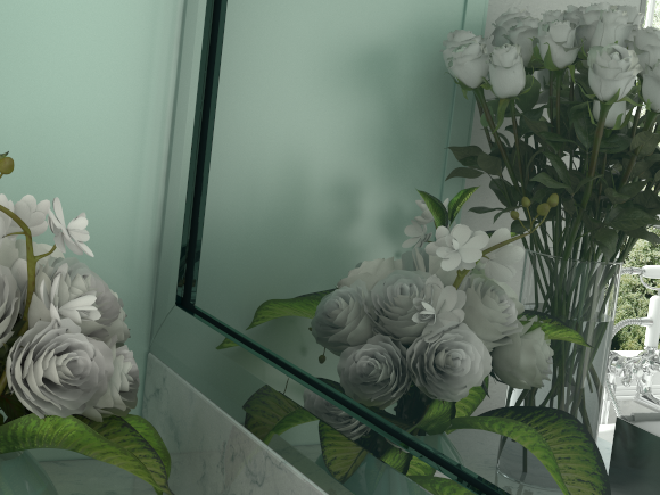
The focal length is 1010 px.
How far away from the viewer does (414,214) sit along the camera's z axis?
77 centimetres

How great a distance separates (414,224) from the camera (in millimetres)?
770

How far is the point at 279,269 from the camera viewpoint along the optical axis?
3.20ft

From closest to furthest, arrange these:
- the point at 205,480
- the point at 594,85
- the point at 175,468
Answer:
the point at 594,85
the point at 205,480
the point at 175,468

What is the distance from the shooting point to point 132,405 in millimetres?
953

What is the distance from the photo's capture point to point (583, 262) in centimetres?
61

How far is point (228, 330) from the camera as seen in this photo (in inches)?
42.5

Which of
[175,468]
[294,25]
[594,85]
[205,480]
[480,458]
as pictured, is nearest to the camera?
[594,85]

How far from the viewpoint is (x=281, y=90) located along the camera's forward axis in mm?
991

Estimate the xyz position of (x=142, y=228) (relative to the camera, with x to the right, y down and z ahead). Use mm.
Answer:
(-228, -24, 1237)

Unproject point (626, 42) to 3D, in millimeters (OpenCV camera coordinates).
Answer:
(173, -120, 581)

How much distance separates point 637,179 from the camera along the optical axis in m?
0.57

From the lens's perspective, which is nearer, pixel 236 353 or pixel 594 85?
pixel 594 85

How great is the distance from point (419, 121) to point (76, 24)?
1.82ft

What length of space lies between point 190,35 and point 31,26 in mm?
177

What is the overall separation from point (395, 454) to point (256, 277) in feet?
1.04

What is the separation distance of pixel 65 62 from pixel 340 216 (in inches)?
18.3

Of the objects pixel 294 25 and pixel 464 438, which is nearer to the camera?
pixel 464 438

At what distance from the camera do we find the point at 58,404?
871mm

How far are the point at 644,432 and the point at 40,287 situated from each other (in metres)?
0.53

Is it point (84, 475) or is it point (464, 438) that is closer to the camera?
point (464, 438)

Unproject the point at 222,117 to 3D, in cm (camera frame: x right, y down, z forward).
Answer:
(-12, -14, 112)

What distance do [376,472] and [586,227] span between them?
0.28m
